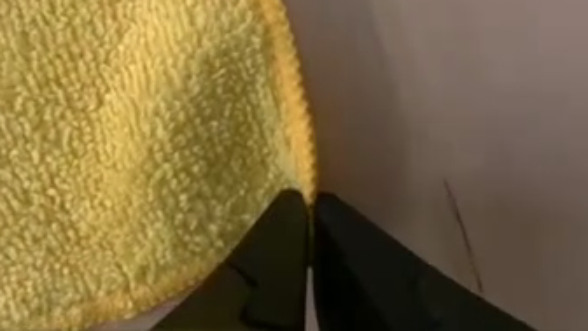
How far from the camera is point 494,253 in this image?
11.3 cm

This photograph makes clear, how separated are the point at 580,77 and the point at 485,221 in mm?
33

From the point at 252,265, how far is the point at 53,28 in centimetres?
6.9

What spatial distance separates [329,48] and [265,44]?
1.3 cm

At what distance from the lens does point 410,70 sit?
109mm

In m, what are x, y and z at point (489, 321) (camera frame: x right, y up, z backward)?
(0.021, -0.016, -0.063)

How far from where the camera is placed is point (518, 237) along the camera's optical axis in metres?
0.114

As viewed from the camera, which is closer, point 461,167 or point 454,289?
point 454,289

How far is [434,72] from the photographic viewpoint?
4.31 inches

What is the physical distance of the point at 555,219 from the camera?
0.114 m

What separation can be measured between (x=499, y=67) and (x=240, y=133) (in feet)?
0.169

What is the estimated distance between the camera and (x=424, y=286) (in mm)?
70

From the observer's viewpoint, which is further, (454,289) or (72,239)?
(72,239)

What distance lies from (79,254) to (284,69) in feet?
0.183

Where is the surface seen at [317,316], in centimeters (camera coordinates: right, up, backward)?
(0.4, -2.4, -9.5)

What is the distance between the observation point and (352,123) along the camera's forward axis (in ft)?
0.358

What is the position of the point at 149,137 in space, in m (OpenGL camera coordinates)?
(-0.028, 0.005, -0.108)

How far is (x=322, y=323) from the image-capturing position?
91 mm

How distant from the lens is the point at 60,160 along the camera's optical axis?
0.371 ft
